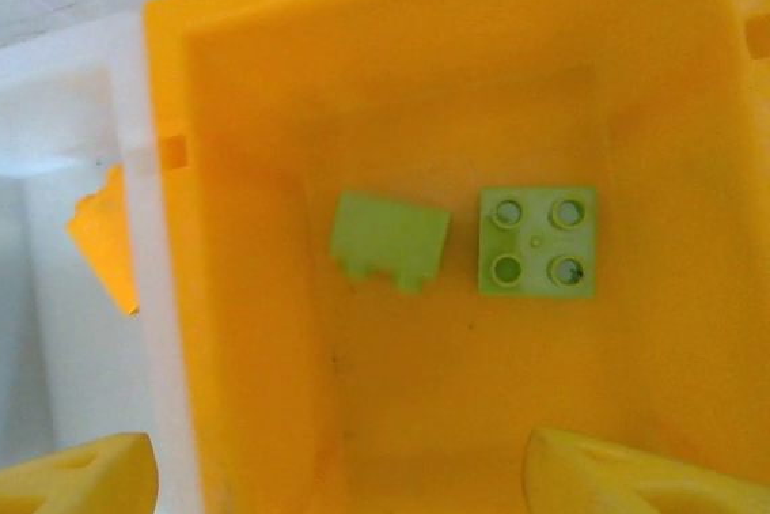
Does the right half of the photo contain more or less of the green lego @ (535, 229) than the left half?
more
If this photo were flipped left to right, which half would the green lego @ (535, 229) appear in, left or right?
left
